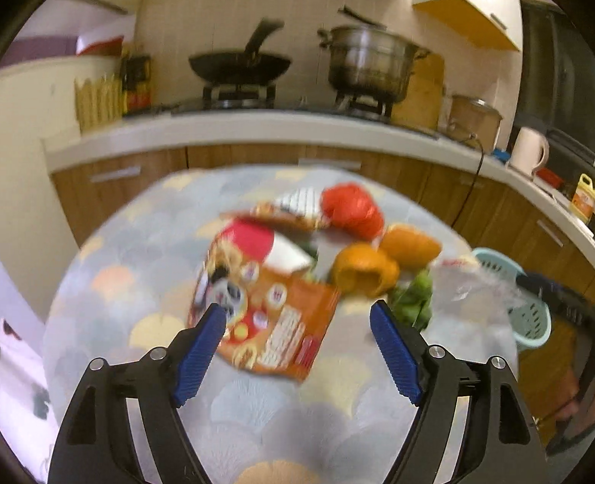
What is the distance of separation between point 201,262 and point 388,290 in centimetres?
19.6

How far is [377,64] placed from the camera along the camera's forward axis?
20.58 inches

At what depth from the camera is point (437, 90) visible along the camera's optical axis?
0.860 m

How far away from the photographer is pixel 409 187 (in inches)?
22.10

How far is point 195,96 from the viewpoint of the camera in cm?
75.4

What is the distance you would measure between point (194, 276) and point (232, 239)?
0.195 feet

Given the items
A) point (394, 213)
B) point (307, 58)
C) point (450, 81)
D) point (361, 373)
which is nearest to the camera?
point (361, 373)

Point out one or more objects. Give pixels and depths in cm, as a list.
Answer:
- red crumpled bag (352, 210): 26.4 cm
- orange snack wrapper (268, 309): 15.8 cm
- pale patterned cloth (120, 282): 19.2 cm

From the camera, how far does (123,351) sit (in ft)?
0.462

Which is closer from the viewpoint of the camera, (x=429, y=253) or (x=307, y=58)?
(x=429, y=253)

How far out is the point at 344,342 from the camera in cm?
18.3

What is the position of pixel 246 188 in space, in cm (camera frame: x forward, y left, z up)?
(35.8, 8.1, 8.5)

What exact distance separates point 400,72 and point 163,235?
77.7 centimetres

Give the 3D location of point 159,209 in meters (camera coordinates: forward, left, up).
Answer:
(0.293, 0.199, 0.047)

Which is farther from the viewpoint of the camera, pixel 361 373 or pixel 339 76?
pixel 339 76

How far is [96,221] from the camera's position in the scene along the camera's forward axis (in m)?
0.425

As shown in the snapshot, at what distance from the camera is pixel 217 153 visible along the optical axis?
1.388 ft

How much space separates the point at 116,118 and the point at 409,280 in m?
0.851
